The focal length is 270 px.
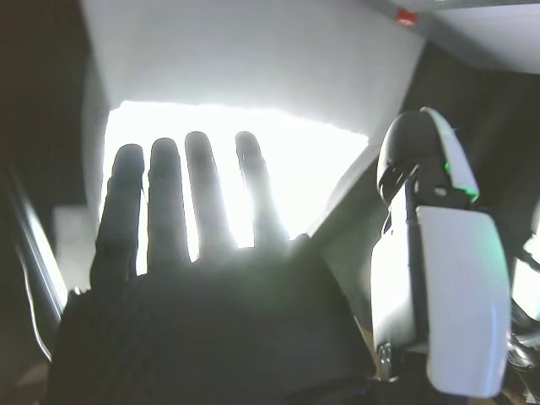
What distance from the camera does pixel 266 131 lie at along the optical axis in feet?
1.255

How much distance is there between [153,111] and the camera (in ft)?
1.006

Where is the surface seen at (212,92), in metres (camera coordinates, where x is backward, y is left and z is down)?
(-0.325, 0.073, -0.152)

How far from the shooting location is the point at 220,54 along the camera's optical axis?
0.313 metres

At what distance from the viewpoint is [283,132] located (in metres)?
0.396

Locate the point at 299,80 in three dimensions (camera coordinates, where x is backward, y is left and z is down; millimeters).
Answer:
(-376, -40, -193)

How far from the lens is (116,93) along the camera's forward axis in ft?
0.932

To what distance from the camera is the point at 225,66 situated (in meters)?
0.320

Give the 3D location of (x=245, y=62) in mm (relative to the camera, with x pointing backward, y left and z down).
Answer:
(-330, 33, -192)

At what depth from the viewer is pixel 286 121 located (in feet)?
1.285

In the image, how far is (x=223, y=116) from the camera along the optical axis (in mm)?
345

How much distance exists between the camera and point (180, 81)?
0.304 m
